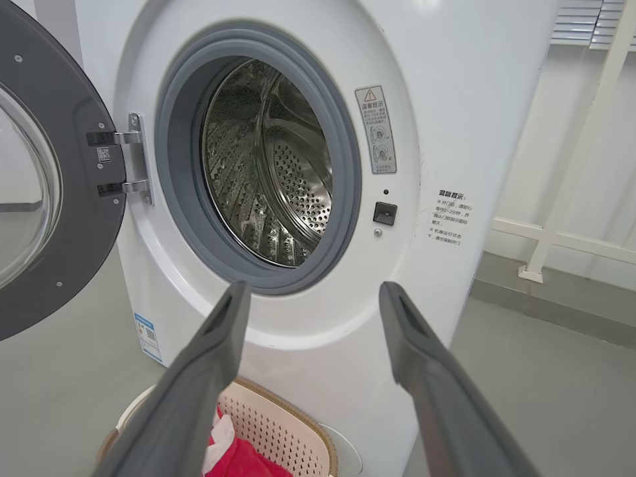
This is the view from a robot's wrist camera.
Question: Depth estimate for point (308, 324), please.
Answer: About 467 mm

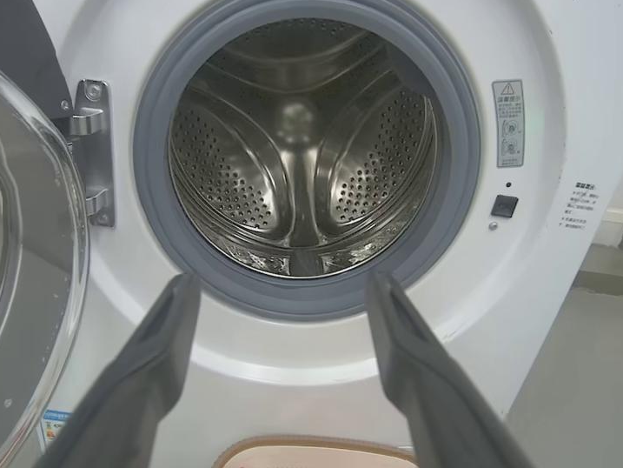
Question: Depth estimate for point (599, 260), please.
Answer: About 1601 mm

